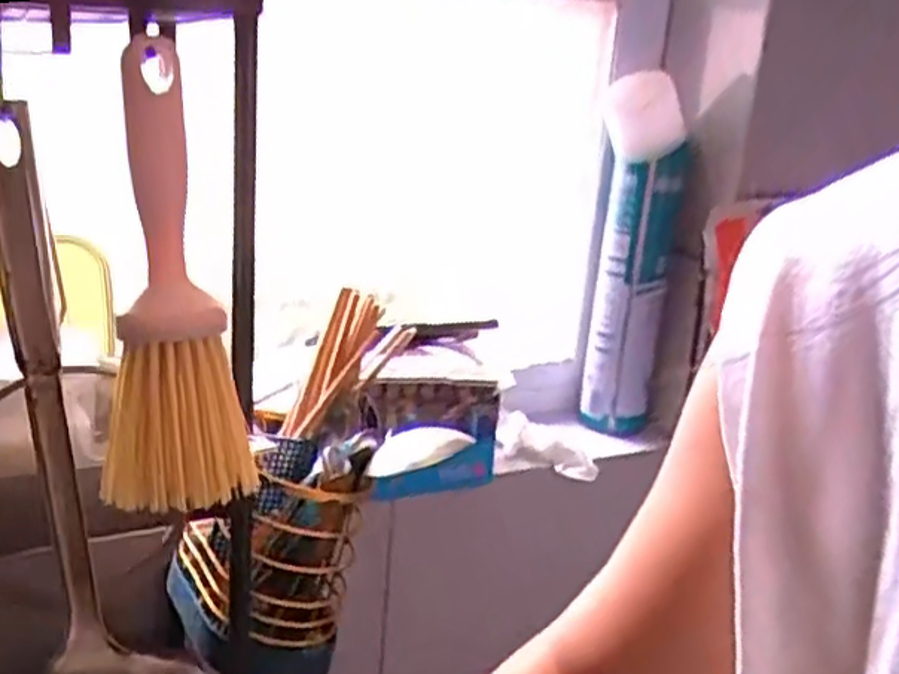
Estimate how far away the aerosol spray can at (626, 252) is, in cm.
85.9
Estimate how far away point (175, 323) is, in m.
0.378
